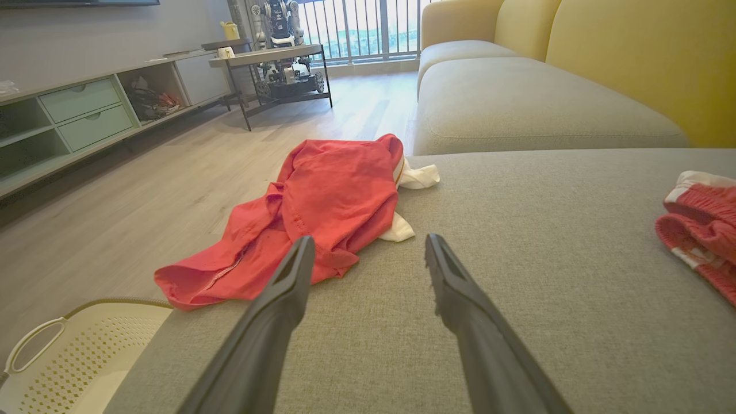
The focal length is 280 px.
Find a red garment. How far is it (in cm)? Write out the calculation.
Position in the image: (330, 197)
Edges: (217, 302), (399, 140)
Size in the image = √((399 − 217)² + (302 − 140)²) = 244 px
Actual size ≈ 25.5 cm
Depth = focal length × actual size / size in the image = 280 × 25.5 / 244 = 29.3 cm
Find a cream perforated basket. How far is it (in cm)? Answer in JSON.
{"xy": [67, 380], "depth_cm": 54.0}
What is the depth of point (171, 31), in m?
2.122
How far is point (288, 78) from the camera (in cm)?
248.2
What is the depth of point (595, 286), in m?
0.206
